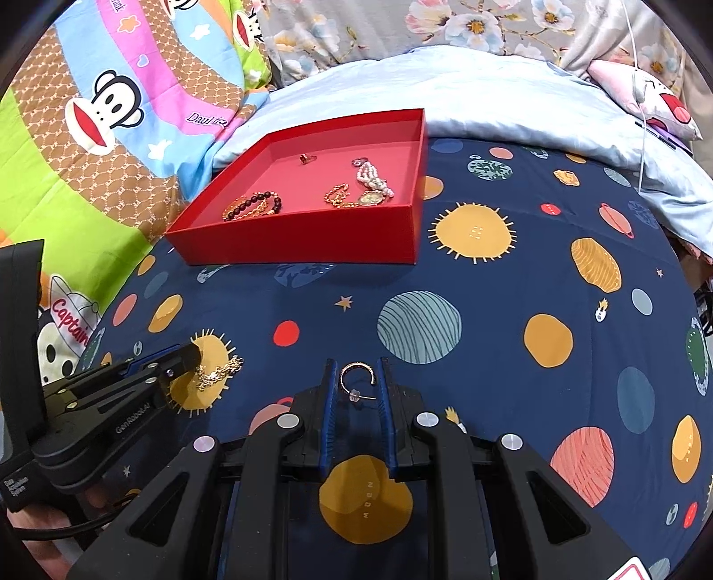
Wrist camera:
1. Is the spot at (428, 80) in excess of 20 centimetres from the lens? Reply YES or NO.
YES
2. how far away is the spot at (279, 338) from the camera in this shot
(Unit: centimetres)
18 centimetres
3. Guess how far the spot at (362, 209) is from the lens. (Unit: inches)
6 inches
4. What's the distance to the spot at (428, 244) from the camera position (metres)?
0.20 metres
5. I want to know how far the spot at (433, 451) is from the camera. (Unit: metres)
0.07 metres
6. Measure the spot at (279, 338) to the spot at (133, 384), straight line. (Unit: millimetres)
100 millimetres
